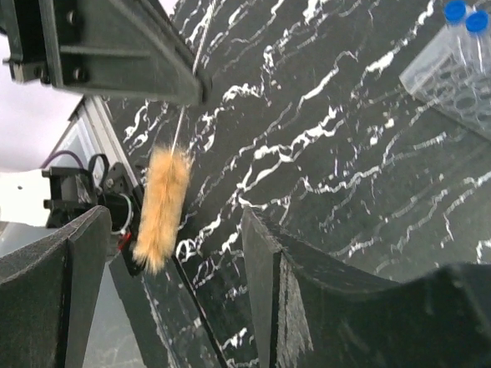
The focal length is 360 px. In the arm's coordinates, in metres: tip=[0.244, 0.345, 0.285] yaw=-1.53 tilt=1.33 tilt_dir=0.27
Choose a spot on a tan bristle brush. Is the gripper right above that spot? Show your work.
Tan bristle brush: at (169, 168)
Going straight down, the gripper lands at: (375, 266)
Offset right in the picture ≈ -0.037 m
Offset up in the picture ≈ 0.041 m
Picture right, in the arm's axes = (cos(yaw), sin(yaw)) = (cos(-1.53), sin(-1.53)) = (0.041, -0.999)
Picture up, in the arm's axes = (-sin(yaw), cos(yaw)) = (0.999, 0.041)
Move = offset right × picture right + offset up × picture up = -0.037 × (0.041, -0.999) + 0.041 × (0.999, 0.041) = (0.039, 0.039) m
Target = tip + move = (0.244, 0.345) + (0.039, 0.039) = (0.283, 0.384) m
Length of the move = √(0.039² + 0.039²) = 0.055 m
Lined up (within 0.02 m)? 0.055 ≥ 0.02, so no
